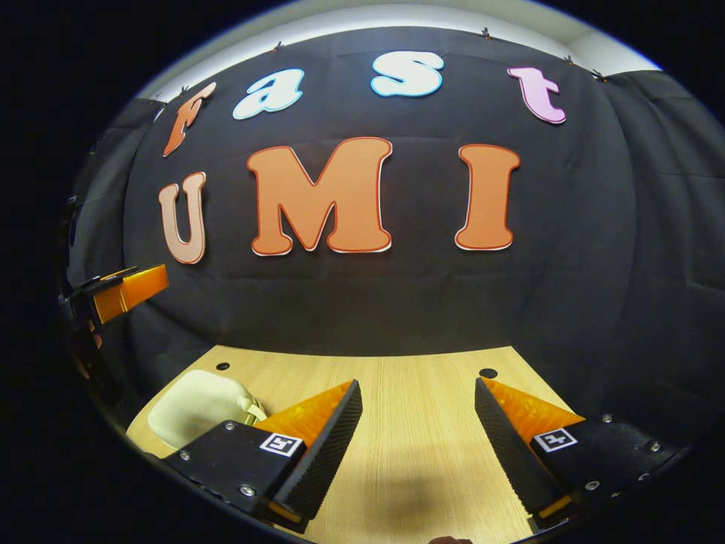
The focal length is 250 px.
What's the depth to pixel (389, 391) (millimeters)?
557 mm
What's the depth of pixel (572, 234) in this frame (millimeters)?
512 mm
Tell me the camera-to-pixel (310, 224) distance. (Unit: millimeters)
570 mm
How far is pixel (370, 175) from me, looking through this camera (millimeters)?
516 mm
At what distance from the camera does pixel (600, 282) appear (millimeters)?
447 mm
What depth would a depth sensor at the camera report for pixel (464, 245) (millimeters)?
558 mm
